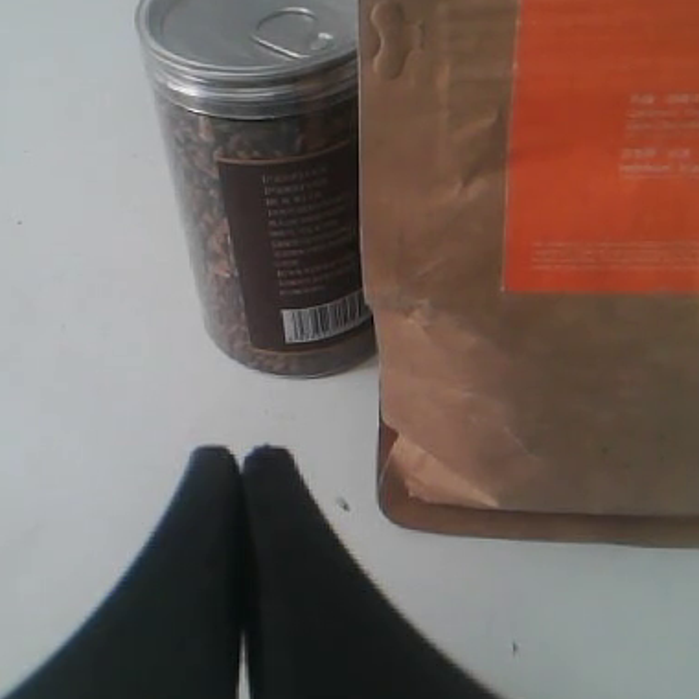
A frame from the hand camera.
Prompt: Is the silver-topped can at a distance of less than 7cm from the tips of the gripper fingers?
Response: no

Prompt: Identify whether the kraft pouch is left or right of the gripper in the image.
Response: right

Prompt: What's the depth to the kraft pouch? Roughly is fine.
Response: 19cm

Prompt: vertical distance from gripper axis to the kraft pouch (end-effector frame)? Roughly is fine.
Response: 1cm up

